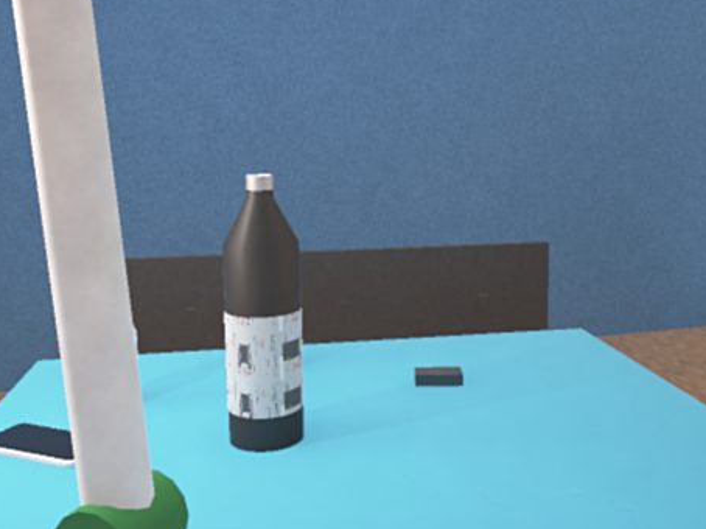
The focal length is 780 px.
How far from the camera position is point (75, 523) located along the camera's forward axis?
51.3cm

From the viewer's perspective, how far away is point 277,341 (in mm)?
894

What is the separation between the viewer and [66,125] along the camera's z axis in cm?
48.2

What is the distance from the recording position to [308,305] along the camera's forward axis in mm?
1525

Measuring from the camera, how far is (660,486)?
0.799 meters

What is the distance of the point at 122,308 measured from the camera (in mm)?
512

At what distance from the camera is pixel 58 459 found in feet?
2.924

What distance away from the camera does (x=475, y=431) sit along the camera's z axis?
952 millimetres

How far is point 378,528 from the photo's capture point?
2.421ft
